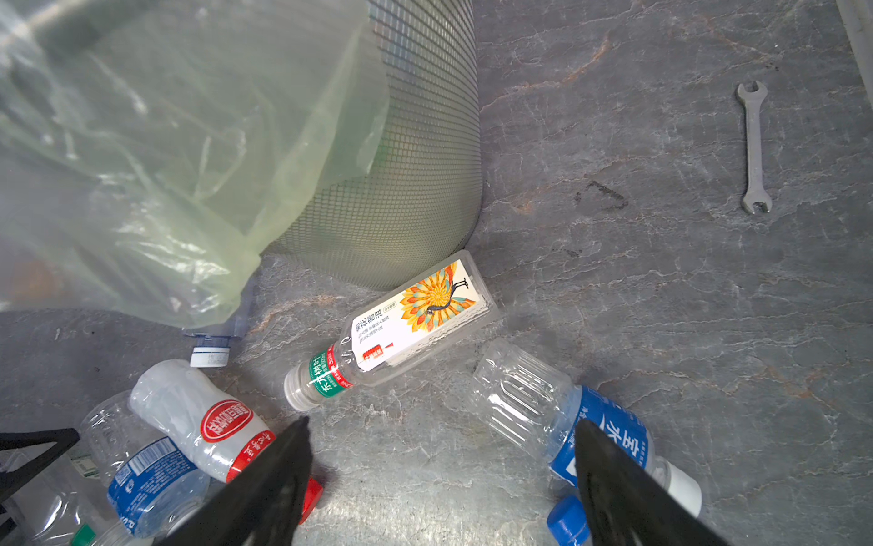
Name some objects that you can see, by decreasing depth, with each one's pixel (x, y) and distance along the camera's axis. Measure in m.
clear plastic bottle: [212, 349]; 0.321 m
metal wrench: [755, 193]; 0.280 m
white plastic bottle: [216, 430]; 0.277 m
clear plastic bottle: [152, 485]; 0.269 m
clear plastic bottle: [386, 338]; 0.253 m
white plastic bottle: [533, 404]; 0.220 m
translucent green plastic bag: [151, 152]; 0.075 m

